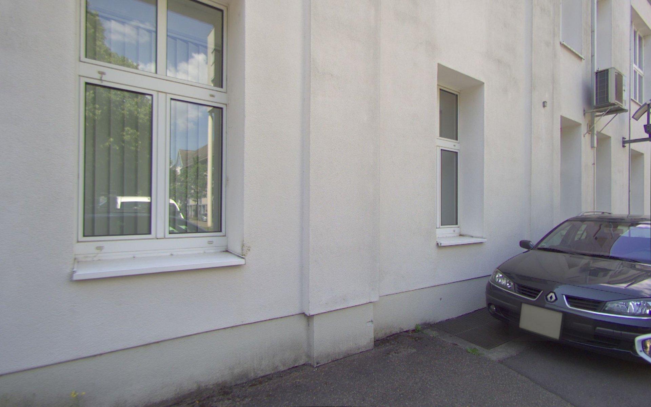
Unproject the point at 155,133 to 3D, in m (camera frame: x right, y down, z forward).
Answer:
(-1.43, -0.57, 2.75)

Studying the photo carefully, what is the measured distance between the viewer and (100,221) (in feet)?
9.74

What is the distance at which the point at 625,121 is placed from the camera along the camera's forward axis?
10.0m

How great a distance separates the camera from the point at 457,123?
210 inches

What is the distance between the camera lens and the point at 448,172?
18.3 feet

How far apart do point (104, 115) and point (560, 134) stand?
28.4 ft

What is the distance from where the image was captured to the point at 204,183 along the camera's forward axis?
3510 millimetres

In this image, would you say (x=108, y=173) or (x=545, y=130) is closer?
(x=108, y=173)

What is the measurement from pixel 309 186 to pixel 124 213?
173 cm

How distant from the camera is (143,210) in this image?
8.94 feet

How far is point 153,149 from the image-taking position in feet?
9.10

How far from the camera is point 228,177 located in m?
2.97

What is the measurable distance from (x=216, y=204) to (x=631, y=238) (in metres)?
6.33

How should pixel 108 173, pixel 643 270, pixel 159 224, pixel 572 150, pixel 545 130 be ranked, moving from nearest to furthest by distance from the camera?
pixel 159 224 → pixel 108 173 → pixel 643 270 → pixel 545 130 → pixel 572 150

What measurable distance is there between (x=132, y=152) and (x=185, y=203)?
2.20 ft

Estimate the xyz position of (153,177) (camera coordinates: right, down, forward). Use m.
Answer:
(-1.45, -0.23, 2.78)

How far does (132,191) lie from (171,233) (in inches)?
26.6

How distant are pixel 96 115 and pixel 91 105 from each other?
0.33ft

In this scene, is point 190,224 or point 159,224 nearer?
point 159,224

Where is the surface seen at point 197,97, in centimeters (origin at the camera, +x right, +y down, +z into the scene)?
(-116, -93, 296)

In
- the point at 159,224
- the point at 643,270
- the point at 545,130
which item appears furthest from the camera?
the point at 545,130

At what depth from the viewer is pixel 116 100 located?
3053 mm

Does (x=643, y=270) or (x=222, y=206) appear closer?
(x=222, y=206)
